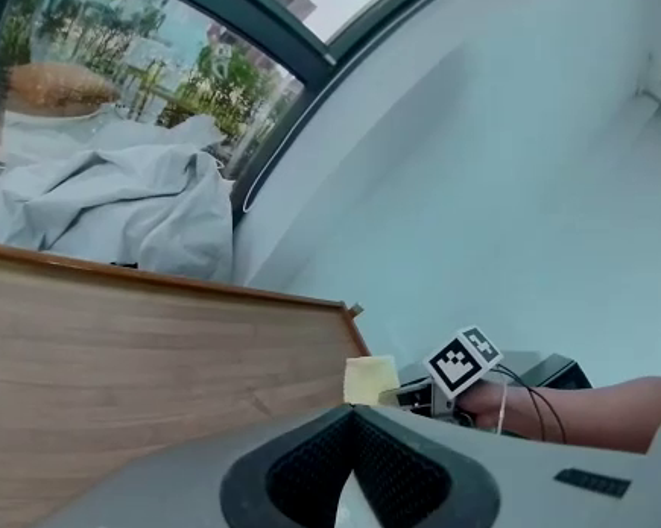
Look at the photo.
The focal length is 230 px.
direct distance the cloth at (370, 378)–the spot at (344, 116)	55 centimetres
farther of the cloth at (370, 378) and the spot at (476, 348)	the cloth at (370, 378)
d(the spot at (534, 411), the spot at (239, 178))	90 centimetres
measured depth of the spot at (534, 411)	19 centimetres
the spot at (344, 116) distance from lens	48 centimetres
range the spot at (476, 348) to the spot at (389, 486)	24 centimetres
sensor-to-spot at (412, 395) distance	29 centimetres
